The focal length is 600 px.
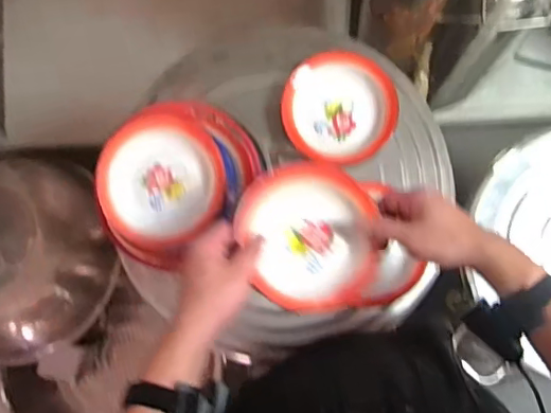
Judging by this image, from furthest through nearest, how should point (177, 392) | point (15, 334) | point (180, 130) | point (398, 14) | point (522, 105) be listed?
point (522, 105)
point (15, 334)
point (398, 14)
point (180, 130)
point (177, 392)

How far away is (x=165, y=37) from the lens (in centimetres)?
169.4

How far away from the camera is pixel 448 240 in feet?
1.871

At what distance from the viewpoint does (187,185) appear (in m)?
0.738

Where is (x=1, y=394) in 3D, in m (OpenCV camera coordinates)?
(-0.660, 0.455, 1.466)

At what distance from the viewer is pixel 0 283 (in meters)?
1.398

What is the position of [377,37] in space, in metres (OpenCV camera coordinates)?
(0.198, -0.324, 1.162)

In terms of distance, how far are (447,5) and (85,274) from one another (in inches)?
40.89

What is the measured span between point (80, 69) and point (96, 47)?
7.8cm

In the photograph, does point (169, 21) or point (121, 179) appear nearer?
point (121, 179)

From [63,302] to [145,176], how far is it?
0.857 metres

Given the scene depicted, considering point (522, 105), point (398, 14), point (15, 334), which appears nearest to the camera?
point (398, 14)

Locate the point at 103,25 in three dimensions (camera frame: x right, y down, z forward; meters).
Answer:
(-0.464, -0.487, 1.682)

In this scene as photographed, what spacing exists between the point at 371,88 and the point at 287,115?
0.120 m

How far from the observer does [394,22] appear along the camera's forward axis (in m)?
1.061

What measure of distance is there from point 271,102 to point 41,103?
0.964 m

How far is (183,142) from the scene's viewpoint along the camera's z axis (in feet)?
2.429

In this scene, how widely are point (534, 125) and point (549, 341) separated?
129.8 cm

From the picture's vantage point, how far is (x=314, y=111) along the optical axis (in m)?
0.822

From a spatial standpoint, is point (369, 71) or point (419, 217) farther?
point (369, 71)

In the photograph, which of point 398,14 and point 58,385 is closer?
point 398,14

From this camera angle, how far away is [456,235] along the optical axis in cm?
57.1

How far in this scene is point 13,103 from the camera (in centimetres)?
156.9
